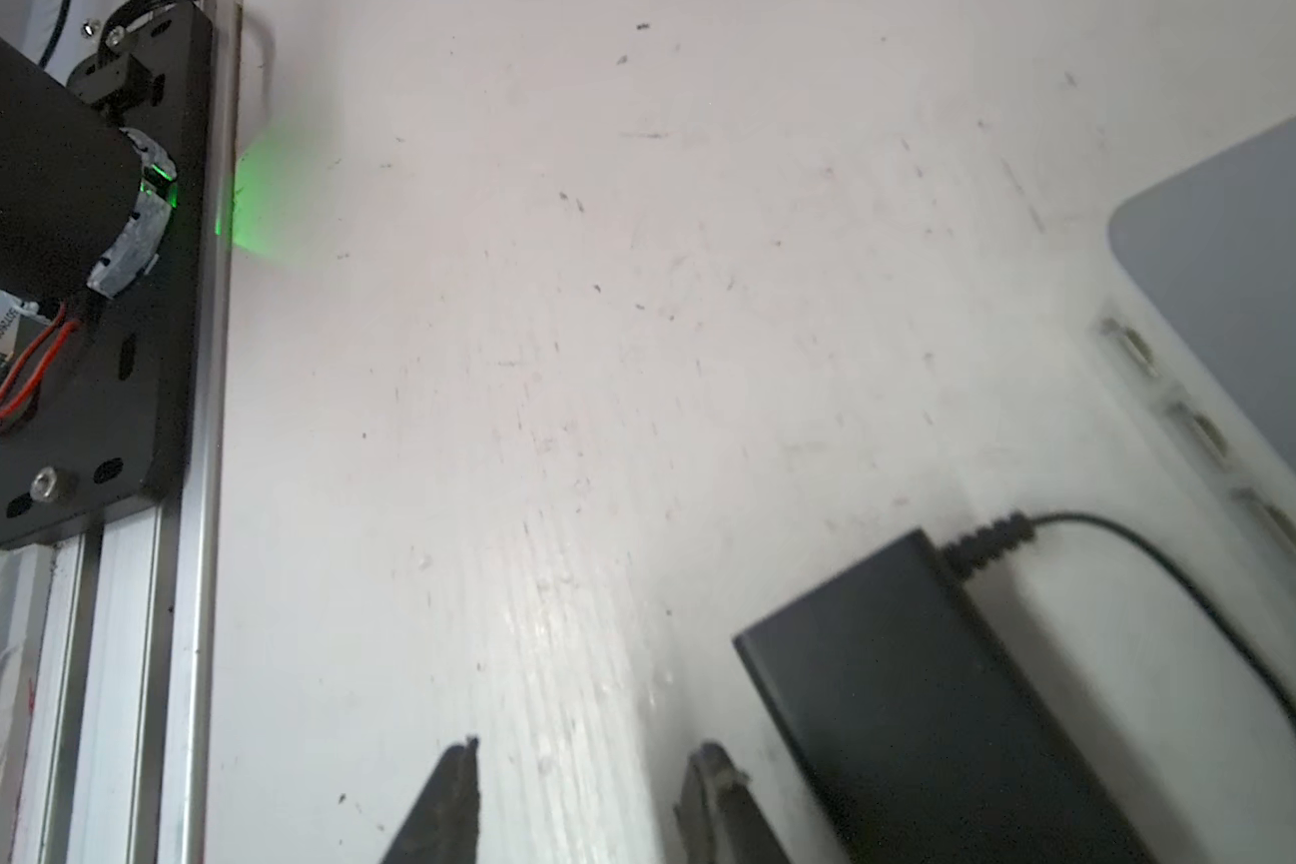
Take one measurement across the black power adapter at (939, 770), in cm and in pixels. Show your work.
Real size ≈ 3.6 cm
Opposite edges: (835, 832), (1048, 706)
Size in pixels = √((1048 − 835)² + (832 − 706)²) = 247 px
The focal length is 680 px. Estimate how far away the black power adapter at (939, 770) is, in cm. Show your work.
Distance from the camera = focal length × real size ÷ size in pixels = 680 × 3.6 ÷ 247 = 9.9 cm
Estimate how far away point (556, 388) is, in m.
0.163
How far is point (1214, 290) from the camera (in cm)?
11.5
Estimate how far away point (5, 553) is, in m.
0.208
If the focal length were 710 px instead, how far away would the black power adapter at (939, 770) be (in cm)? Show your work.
Distance from the camera = focal length × real size ÷ size in pixels = 710 × 3.6 ÷ 247 = 10.3 cm
